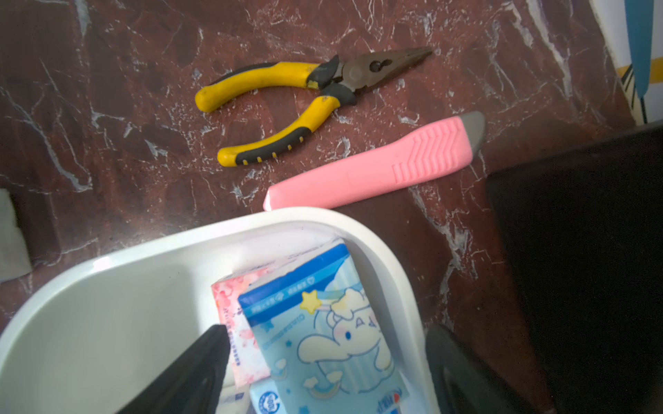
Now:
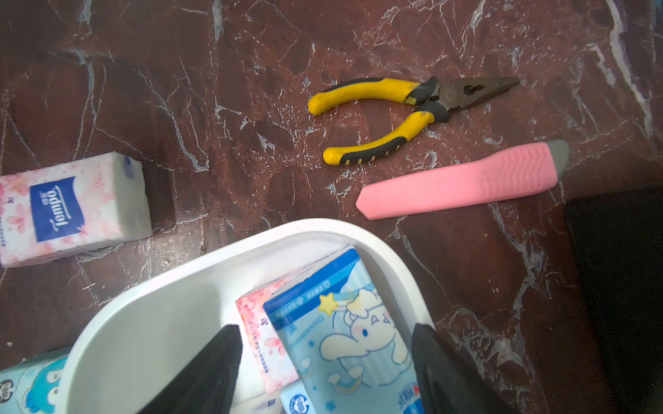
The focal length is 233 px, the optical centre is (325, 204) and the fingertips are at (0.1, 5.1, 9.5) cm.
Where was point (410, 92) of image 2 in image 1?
[309, 75]
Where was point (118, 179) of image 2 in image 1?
out of view
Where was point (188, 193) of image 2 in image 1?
[71, 217]
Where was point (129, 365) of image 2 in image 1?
out of view
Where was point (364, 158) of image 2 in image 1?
[263, 155]
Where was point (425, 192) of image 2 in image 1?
[335, 185]
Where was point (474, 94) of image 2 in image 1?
[381, 70]
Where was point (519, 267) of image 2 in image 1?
[444, 250]
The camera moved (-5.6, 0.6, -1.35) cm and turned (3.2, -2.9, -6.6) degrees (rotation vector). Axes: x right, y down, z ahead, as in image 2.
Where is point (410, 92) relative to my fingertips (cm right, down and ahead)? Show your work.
In image 1: (309, 75)
Lens distortion: small
Without the rotation = (309, 75) rotated by (-3.2, 2.9, 6.6) degrees = (335, 91)
Shift in x = 335 − 410 = -75 px
Pixels from centre = 335 − 325 = 10 px
Depth = (focal length × move right − pixels from centre × move ahead) ÷ shift = (233 × (-5.6) − 10 × (-1.35)) ÷ (-75) = (-1304.8 − (-13.5)) ÷ (-75) = -1291.3 ÷ (-75) = 17.2 cm
Right of the camera ≈ 6.3 cm
Down from the camera ≈ -7.7 cm
From the fingertips = (right, down, depth) − fingertips = (6.3, -7.7, 17.2) − (0.1, 5.1, 9.5) = (6.2, -12.8, 7.7) cm
If I closed now, would that point be between the fingertips? no
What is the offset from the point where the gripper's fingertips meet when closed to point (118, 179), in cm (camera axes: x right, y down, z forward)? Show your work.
In image 1: out of view, so can't triangulate
Estimated depth ≈ 14.7 cm
Right of the camera ≈ -13.1 cm
Down from the camera ≈ -1.4 cm
From the fingertips = (right, down, depth) − fingertips = (-13.1, -1.4, 14.7) − (0.1, 5.1, 9.5) = (-13.2, -6.5, 5.2) cm
If I closed now, would that point be between the fingertips? no
